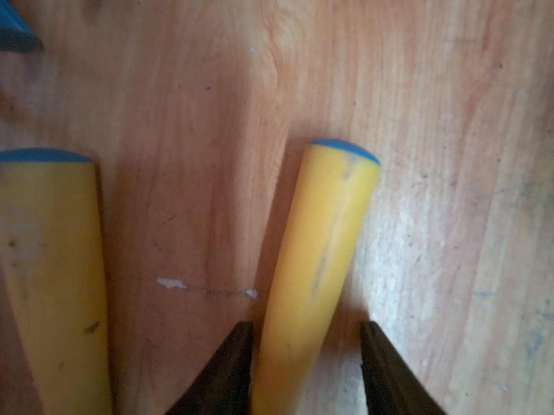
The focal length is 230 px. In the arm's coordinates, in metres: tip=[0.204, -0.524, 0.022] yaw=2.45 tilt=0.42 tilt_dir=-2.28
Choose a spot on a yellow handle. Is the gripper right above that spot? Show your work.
Yellow handle: pixel (39, 182)
Spot straight below the gripper: (303, 332)
Error right in the picture ≈ -0.078 m
Error up in the picture ≈ 0.058 m
Picture right, in the arm's axes = (cos(yaw), sin(yaw)) = (cos(2.45), sin(2.45)) = (-0.770, 0.638)
Picture up, in the arm's axes = (-sin(yaw), cos(yaw)) = (-0.638, -0.770)
Move = error right * picture right + error up * picture up = -0.078 * (-0.770, 0.638) + 0.058 * (-0.638, -0.770) = (0.023, -0.094) m
Target = tip + move = (0.204, -0.524) + (0.023, -0.094) = (0.227, -0.618) m
Length of the move = sqrt(0.023^2 + (-0.094)^2) = 0.097 m
Lined up (within 0.02 m)? 0.097 >= 0.02, so no
